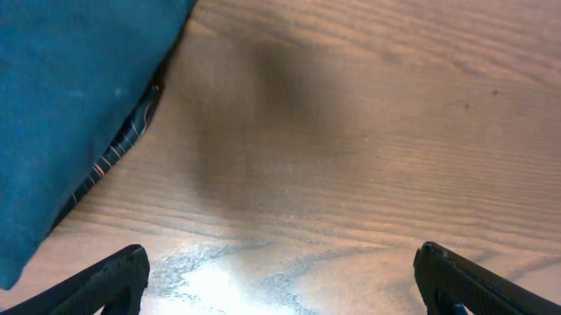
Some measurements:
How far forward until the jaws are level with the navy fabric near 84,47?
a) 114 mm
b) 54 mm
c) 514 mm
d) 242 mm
a
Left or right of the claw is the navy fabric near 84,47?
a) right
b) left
b
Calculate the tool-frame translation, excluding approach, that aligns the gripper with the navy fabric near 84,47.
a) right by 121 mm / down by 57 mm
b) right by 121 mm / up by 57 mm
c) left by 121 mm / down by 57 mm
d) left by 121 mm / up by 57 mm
d
